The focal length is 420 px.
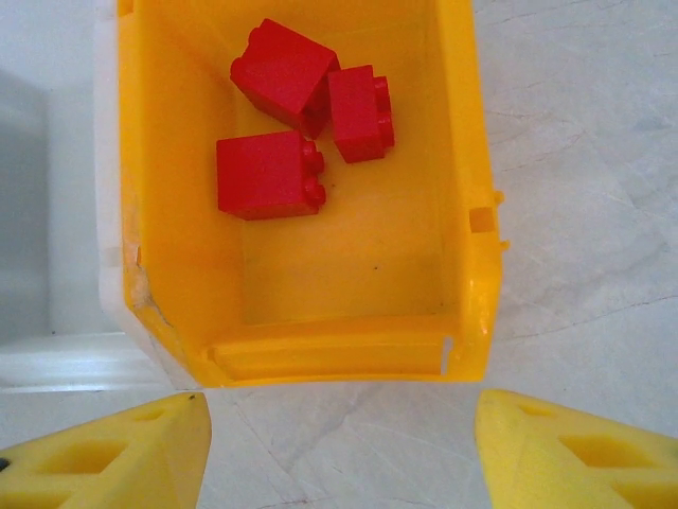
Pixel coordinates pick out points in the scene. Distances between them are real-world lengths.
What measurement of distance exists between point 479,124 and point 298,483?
181 millimetres

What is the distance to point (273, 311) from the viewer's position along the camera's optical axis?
0.208 meters

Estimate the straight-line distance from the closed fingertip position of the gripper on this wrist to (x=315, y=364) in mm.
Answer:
75

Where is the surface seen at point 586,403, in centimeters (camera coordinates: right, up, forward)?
(11.0, -6.4, 18.0)

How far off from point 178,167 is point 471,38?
0.367 feet

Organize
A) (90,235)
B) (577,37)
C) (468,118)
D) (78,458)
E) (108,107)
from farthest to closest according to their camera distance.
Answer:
1. (90,235)
2. (577,37)
3. (108,107)
4. (468,118)
5. (78,458)

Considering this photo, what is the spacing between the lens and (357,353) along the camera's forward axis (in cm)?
16.1

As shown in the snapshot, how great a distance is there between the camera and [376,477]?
196mm

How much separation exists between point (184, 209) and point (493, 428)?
13.1 cm

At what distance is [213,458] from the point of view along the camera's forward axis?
21.3cm

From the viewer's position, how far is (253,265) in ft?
0.690

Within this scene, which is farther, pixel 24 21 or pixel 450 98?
pixel 24 21

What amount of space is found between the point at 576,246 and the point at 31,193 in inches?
10.86

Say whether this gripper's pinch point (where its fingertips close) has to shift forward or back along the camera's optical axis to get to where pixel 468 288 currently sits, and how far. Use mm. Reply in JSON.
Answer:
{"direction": "forward", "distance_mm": 33}

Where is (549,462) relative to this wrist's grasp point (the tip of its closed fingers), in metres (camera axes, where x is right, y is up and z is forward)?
(0.031, 0.004, -0.031)

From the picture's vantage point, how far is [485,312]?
0.131 metres

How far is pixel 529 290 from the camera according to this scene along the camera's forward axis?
0.615ft

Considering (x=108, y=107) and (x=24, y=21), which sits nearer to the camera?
(x=108, y=107)

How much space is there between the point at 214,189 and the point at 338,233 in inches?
2.42

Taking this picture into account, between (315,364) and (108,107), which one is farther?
(315,364)

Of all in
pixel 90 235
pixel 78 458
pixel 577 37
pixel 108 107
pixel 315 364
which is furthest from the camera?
pixel 90 235

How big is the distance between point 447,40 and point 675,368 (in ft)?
0.539

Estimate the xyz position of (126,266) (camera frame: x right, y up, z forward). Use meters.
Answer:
(-0.070, -0.004, 0.139)

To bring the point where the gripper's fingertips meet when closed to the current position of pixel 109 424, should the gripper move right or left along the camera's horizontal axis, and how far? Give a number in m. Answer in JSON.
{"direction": "left", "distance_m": 0.042}

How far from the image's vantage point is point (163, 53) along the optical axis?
15.6 centimetres

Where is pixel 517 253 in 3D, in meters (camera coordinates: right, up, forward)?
(0.084, 0.001, 0.189)

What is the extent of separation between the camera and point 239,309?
20.3cm
